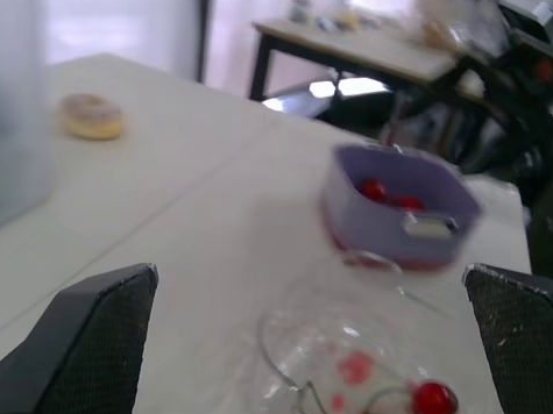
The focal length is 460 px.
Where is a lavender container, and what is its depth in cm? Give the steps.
Location: (417, 238)
Edge pixels: (327, 183), (470, 227)
Span in the image = √((470 - 327)² + (227 - 183)²) = 150 px
Actual span ≈ 14.8 cm
Distance from the camera = focal length · actual span / span in the image = 460 · 14.8 / 150 = 45.4 cm
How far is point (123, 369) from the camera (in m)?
0.079
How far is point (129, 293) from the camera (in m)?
0.084
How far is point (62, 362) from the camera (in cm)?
6.0
